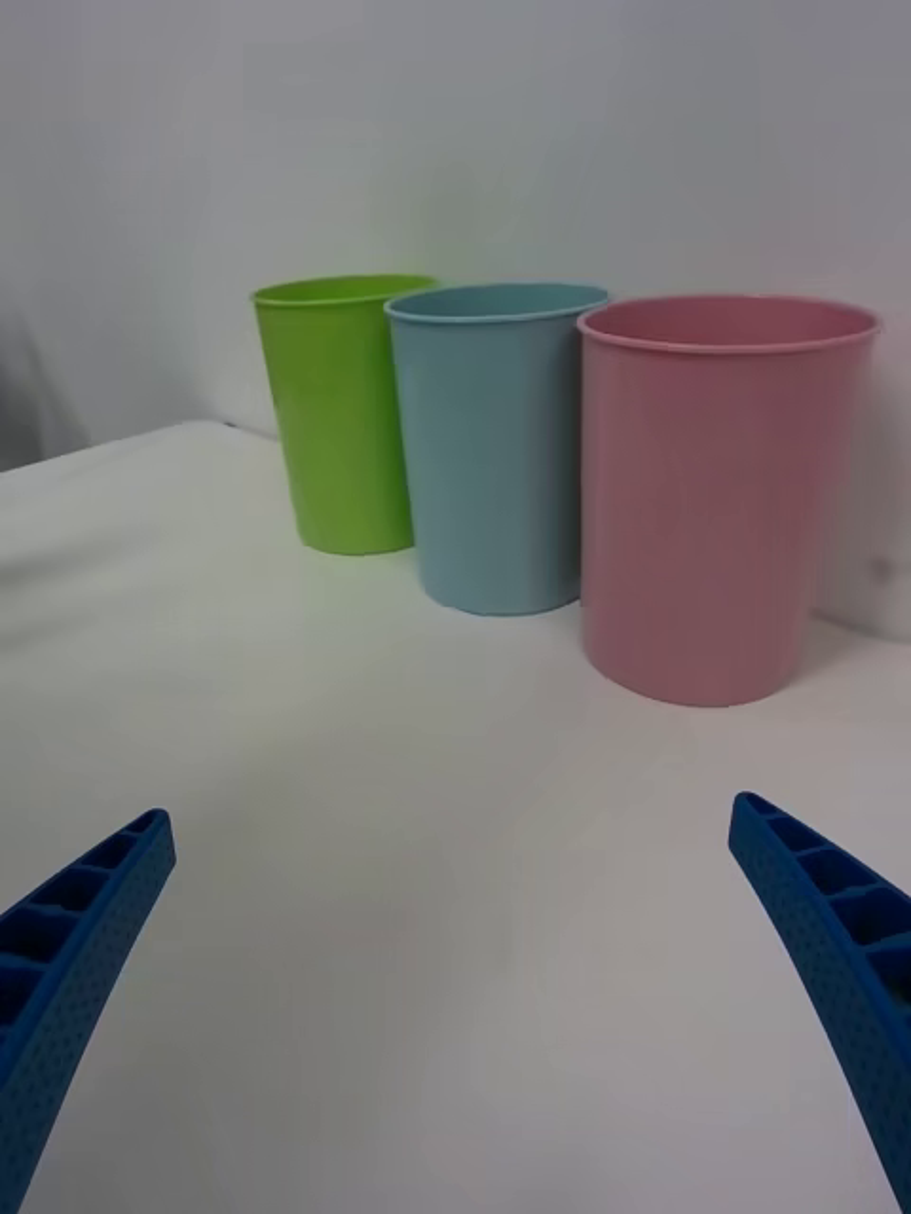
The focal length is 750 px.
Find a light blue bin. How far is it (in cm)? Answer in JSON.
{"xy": [488, 406], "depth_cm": 49.5}
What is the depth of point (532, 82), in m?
0.547
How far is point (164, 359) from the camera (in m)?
1.152
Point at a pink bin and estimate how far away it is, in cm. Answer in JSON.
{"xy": [710, 465], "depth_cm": 39.6}
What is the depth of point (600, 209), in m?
0.551
